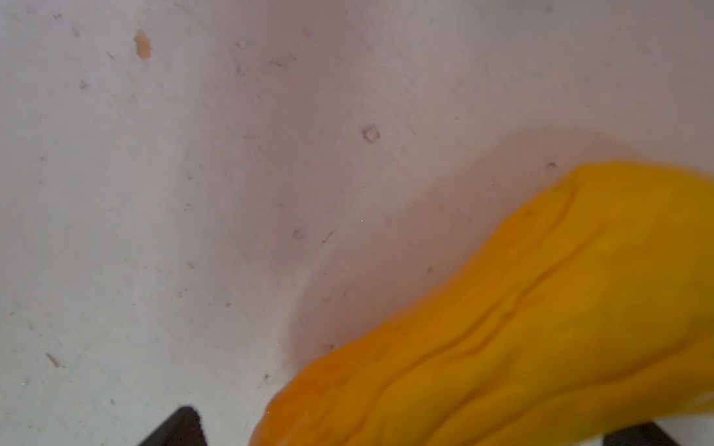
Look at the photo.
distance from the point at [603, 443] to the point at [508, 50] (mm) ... 86
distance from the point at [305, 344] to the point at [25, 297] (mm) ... 109
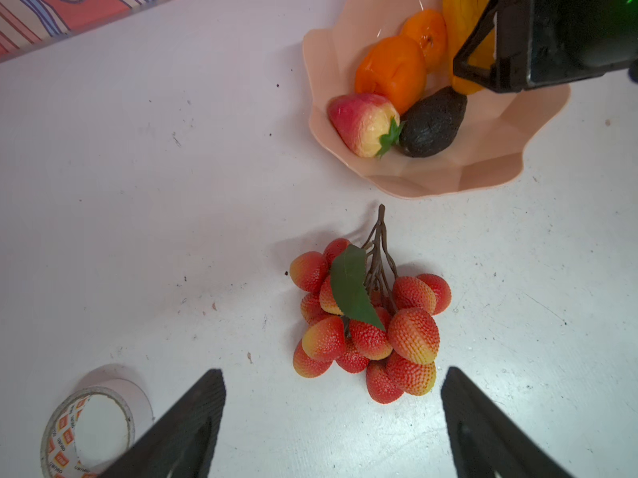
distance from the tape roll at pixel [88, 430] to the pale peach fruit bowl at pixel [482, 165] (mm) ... 469
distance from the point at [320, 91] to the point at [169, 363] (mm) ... 311
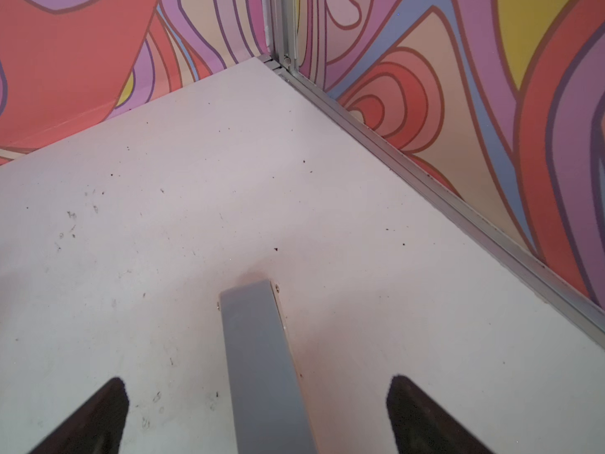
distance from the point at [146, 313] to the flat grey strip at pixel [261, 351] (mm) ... 122
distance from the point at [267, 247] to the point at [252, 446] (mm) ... 143
